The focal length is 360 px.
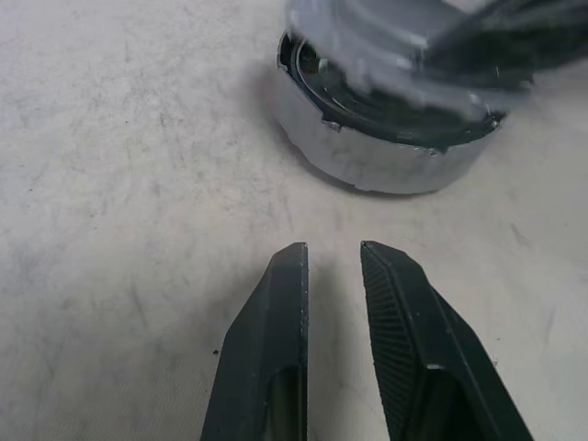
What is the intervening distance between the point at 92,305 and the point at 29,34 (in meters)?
0.14

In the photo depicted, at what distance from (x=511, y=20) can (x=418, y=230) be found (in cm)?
6.6

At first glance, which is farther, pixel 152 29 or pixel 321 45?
pixel 152 29

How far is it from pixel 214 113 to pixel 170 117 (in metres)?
0.02

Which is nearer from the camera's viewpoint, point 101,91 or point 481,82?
point 481,82

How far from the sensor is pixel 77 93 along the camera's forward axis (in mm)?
138

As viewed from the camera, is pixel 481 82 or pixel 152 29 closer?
pixel 481 82

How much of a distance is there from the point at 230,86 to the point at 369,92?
6.1 centimetres

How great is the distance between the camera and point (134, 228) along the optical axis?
0.11 m

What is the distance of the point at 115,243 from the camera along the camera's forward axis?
0.11 m

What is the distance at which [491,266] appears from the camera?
11.9 centimetres

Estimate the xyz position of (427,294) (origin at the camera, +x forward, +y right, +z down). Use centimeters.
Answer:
(7.1, 2.6, 1.4)

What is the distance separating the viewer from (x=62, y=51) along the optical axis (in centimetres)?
15.1

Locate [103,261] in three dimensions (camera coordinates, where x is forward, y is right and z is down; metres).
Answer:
(0.102, -0.054, 0.011)

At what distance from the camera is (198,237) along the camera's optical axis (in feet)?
0.36

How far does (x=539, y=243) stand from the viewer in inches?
5.02

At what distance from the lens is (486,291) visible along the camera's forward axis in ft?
0.37
